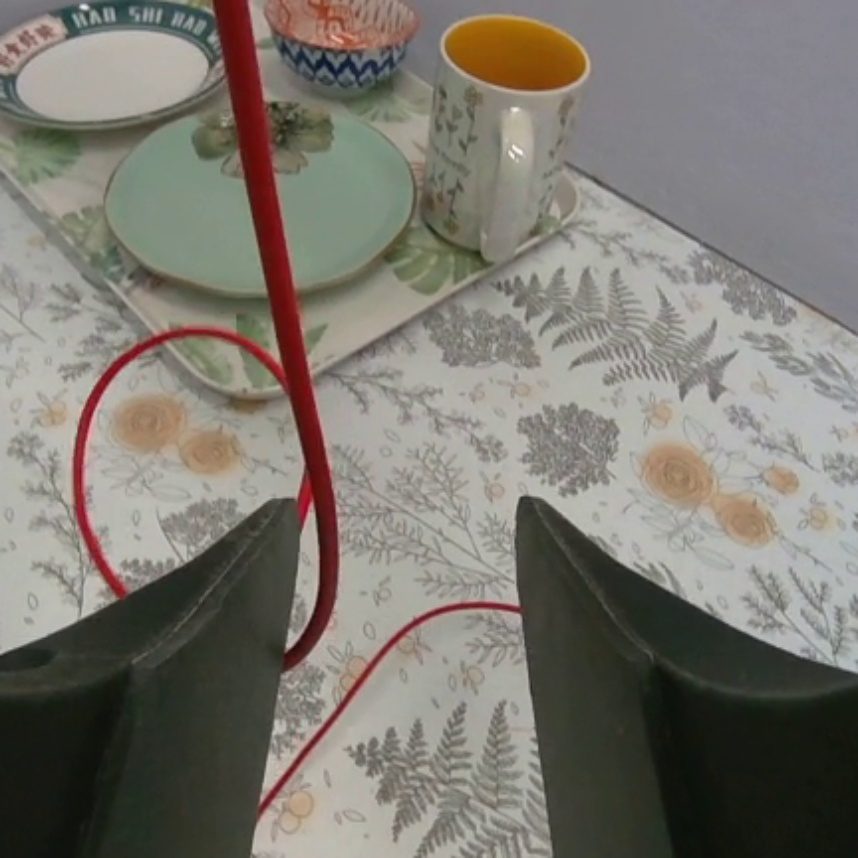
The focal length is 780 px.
How far does the arm still need to advance before the fingertips are even with the green plate at (179,215) in inches? Reply in plain English.
Moving straight along its axis, the tool tip reaches the level of the green plate at (179,215) after 13 inches.

is the mug at (511,70) left of the jaws
no

Tell me which way, left or right, the TCP should go for the green plate at (179,215). Reply in plain English.
With respect to the fingers, the green plate at (179,215) is located on the left.

Is the mug at (511,70) beyond where the jaws end up after a 7 inches advance along their pointing direction?
yes

